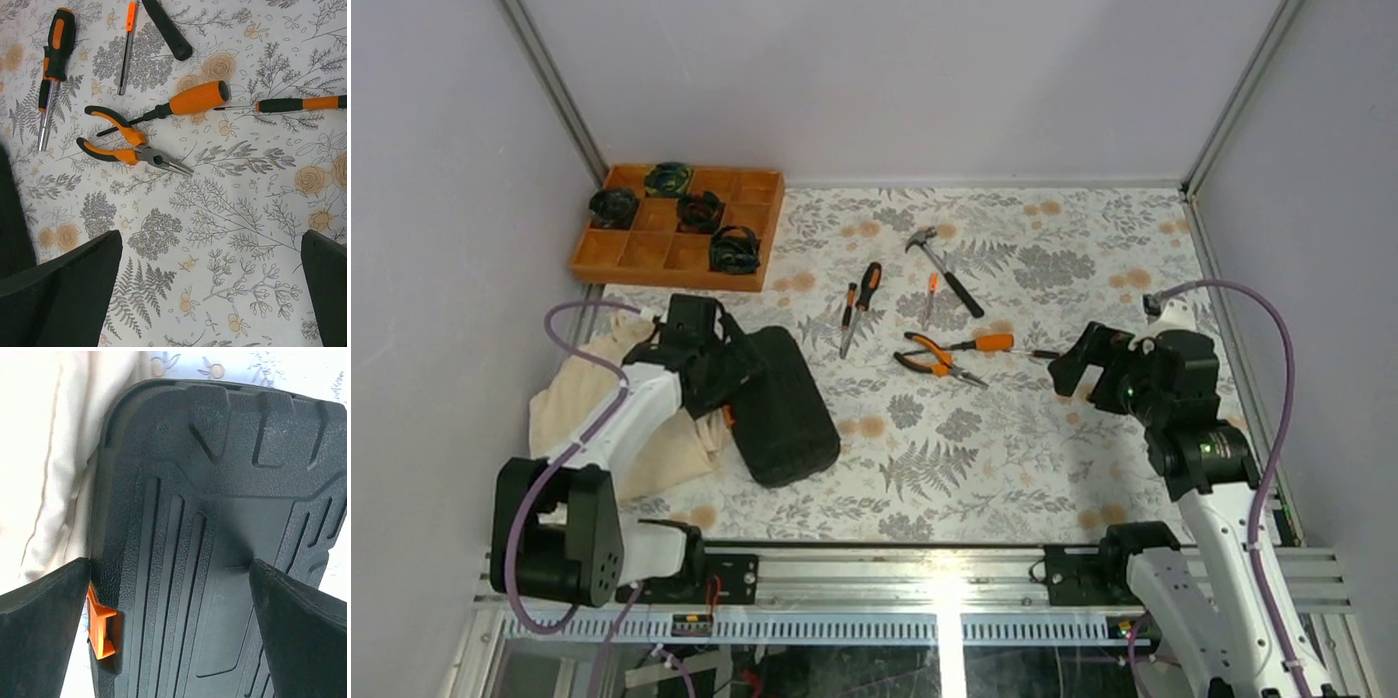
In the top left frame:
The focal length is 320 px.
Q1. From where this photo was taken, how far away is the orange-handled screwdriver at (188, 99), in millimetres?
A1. Estimated at 332 millimetres.

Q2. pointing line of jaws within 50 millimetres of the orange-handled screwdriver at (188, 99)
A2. no

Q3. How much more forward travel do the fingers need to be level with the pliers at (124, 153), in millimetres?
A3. About 190 millimetres.

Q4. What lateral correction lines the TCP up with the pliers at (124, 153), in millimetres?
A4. 101 millimetres left to line up with the pliers at (124, 153).

